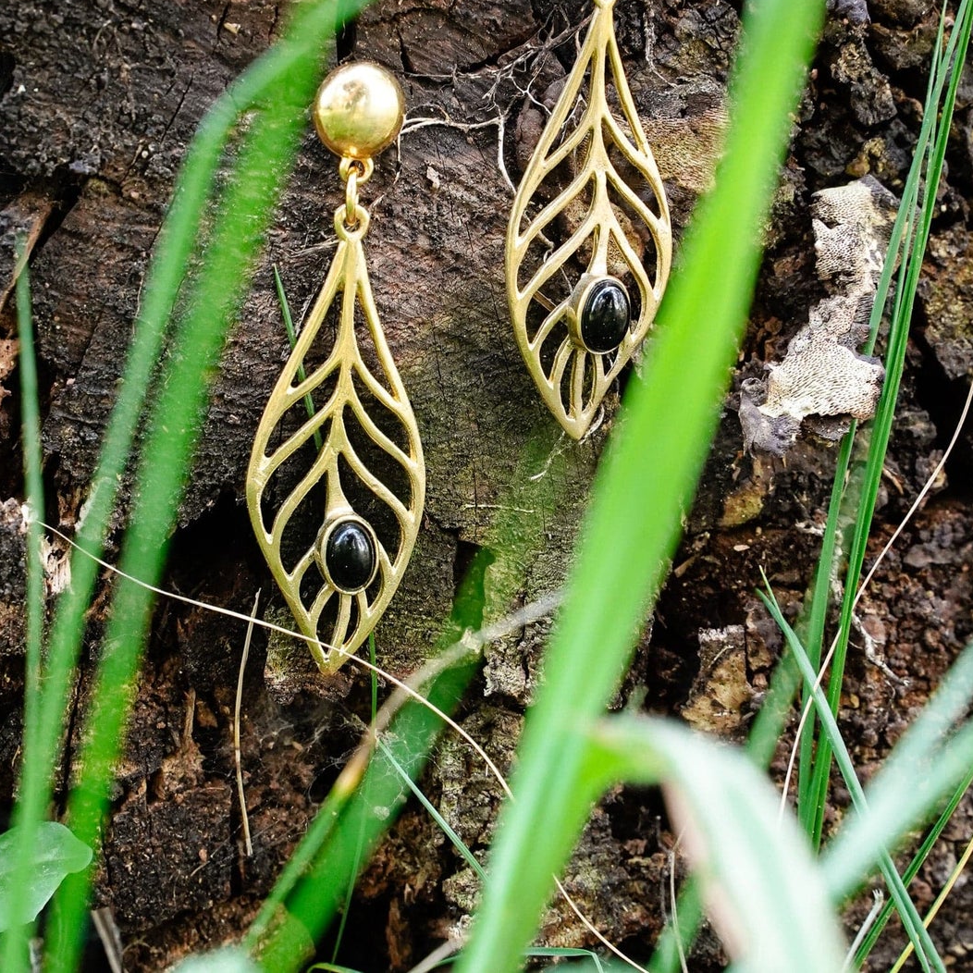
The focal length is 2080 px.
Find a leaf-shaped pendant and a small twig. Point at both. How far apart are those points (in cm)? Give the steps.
Leaf-shaped pendant: at (339, 464), depth ≈ 17.9 cm
Small twig: at (238, 727), depth ≈ 17.5 cm
Difference in the image plane ≈ 2.3 cm
Depth difference = 17.9 − 17.5 = 0.4 cm
Distance = √(difference in the image plane² + depth difference²) = √(2.3² + 0.4²) = 2.3 cm
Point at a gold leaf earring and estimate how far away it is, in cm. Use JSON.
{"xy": [592, 176], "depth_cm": 18.4}
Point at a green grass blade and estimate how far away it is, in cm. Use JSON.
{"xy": [917, 254], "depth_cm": 15.9}
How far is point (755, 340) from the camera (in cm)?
18.2
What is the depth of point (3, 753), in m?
0.168
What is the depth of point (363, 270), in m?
0.173
